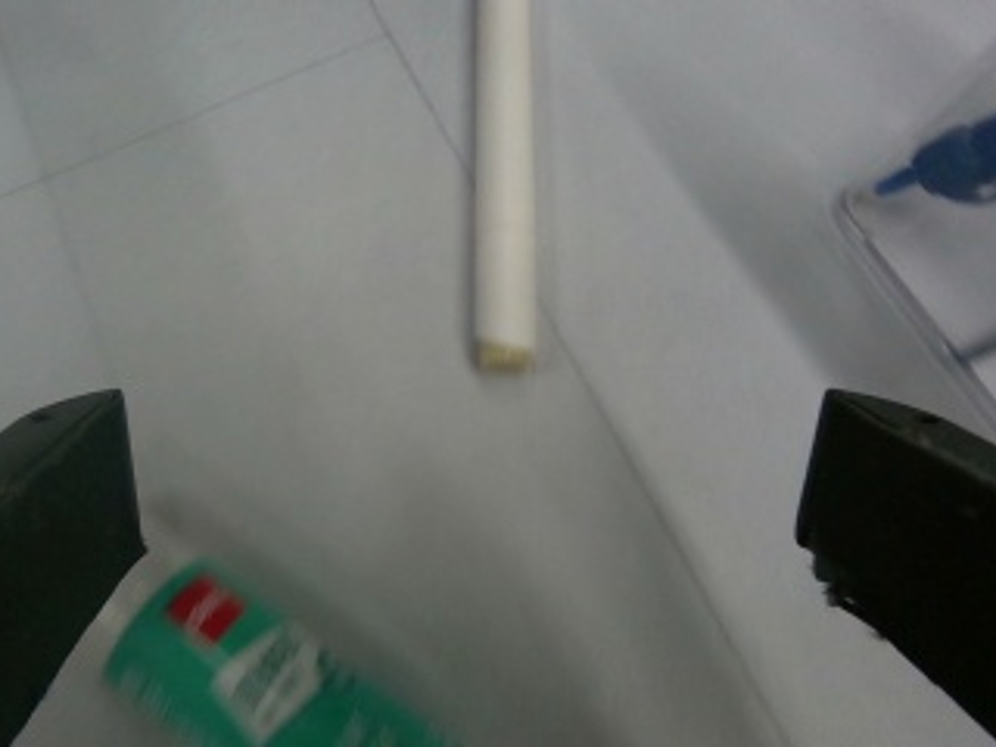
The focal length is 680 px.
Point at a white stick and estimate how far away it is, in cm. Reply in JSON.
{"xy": [505, 172], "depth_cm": 15.4}
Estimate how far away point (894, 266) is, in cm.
14.1
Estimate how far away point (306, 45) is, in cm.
16.8
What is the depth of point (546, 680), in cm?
12.5
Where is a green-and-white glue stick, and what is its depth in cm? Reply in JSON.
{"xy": [259, 664], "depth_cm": 10.7}
